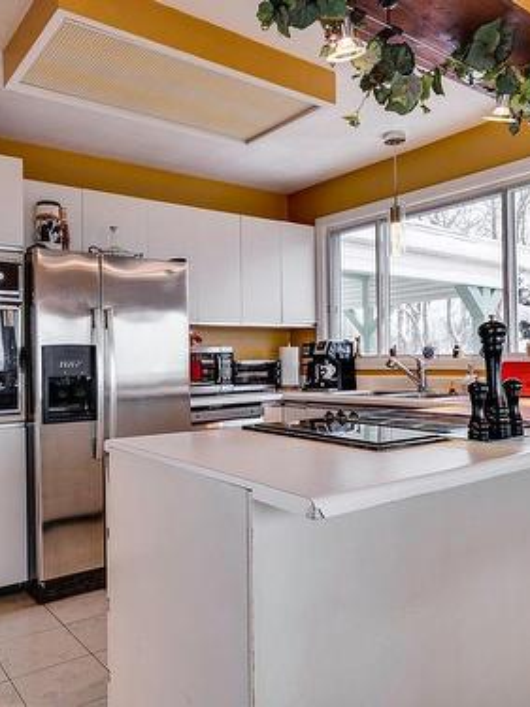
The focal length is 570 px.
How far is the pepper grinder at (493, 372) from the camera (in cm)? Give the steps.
Edge pixels: (492, 317), (496, 439)
Actual size ≈ 32.1 cm
Size in pixels = √((496 − 492)² + (439 − 317)²) = 122 px
Depth = focal length × actual size / size in pixels = 570 × 32.1 / 122 = 150.0 cm
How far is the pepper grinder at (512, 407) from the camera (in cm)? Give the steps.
Edge pixels: (511, 378), (520, 436)
Actual size ≈ 15.7 cm
Size in pixels = √((520 − 511)² + (436 − 378)²) = 59 px
Depth = focal length × actual size / size in pixels = 570 × 15.7 / 59 = 151.7 cm
